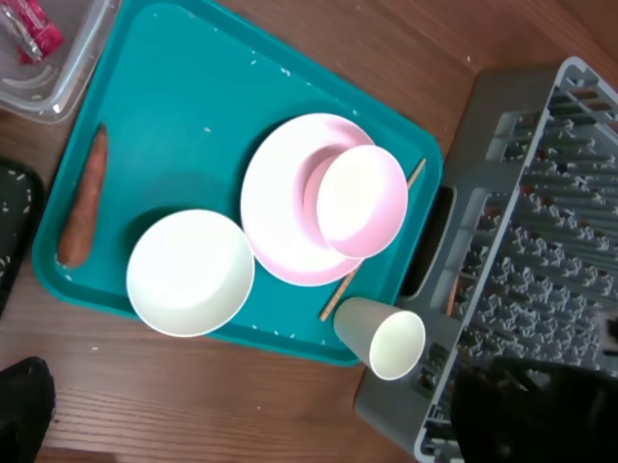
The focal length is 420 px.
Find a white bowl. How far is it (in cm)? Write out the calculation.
Location: (191, 269)
Opposite edges: (128, 273), (254, 273)
Size in pixels = 254 - 128 = 126 px
Real size: about 11.8 cm
Distance from the camera = focal length * real size / size in pixels = 420 * 11.8 / 126 = 39.3 cm
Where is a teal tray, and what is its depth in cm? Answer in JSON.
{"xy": [202, 82], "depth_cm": 40.0}
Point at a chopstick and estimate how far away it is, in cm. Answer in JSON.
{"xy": [420, 167], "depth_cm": 52.6}
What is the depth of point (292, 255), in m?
0.467
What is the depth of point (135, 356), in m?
0.424
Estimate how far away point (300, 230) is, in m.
0.466
